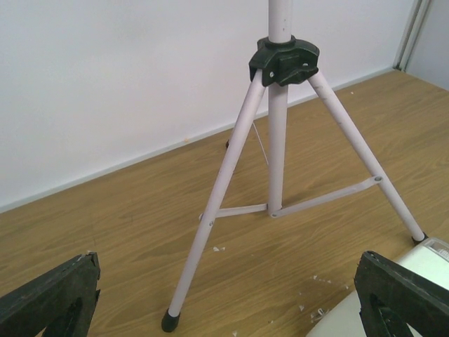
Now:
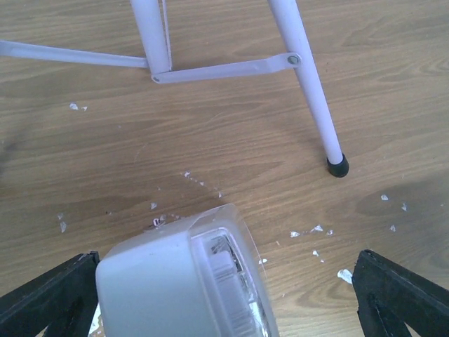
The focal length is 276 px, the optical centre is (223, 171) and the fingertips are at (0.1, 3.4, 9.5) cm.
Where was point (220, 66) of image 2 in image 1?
[328, 194]
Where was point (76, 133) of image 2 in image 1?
[224, 267]
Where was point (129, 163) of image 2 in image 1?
[270, 280]
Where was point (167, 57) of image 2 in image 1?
[280, 198]
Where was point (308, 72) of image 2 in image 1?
[387, 183]
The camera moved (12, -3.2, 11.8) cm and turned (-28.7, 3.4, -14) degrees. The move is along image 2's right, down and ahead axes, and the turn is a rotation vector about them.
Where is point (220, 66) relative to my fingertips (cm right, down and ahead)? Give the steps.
Match in image 1: (328, 194)
Lens distortion: small
With the camera's turn undone = (328, 194) rotated by (28.7, -3.4, 14) degrees = (324, 76)
Shift in x = 324 − 220 = 104 px
Pixels from centre = 324 − 223 = 101 px
Depth = (focal length × move right − pixels from centre × move ahead) / shift = (276 × 12 − 101 × 11.8) / 104 = (3312 − 1191.8) / 104 = 2120.2 / 104 = 20.4 cm
Right of the camera = (x − centre x) × depth / focal length = (220 − 223) × 20.4 / 276 = -0.2 cm
Down from the camera = (y − centre y) × depth / focal length = (66 − 171) × 20.4 / 276 = -7.8 cm
Offset = (right, down, depth) − fingertips = (-0.2, -7.8, 20.4) − (0.1, 3.4, 9.5) = (-0.3, -11.2, 10.9) cm
Between the fingers? no
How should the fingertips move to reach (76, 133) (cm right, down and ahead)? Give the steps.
Match in image 1: (224, 267)
Lens distortion: small
With the camera's turn undone = (224, 267) rotated by (28.7, -3.4, 14) degrees = (202, 122)
Shift in x = 202 − 76 = 126 px
Pixels from centre = 202 − 223 = -21 px
Depth = (focal length × move right − pixels from centre × move ahead) / shift = (276 × 12 − (-21) × 11.8) / 126 = (3312 − (-247.8)) / 126 = 3559.8 / 126 = 28.3 cm
Right of the camera ≈ -15.2 cm
Down from the camera ≈ -4.0 cm
Offset = (right, down, depth) − fingertips = (-15.2, -4.0, 28.3) − (0.1, 3.4, 9.5) = (-15.3, -7.4, 18.8) cm
Between the fingers? no
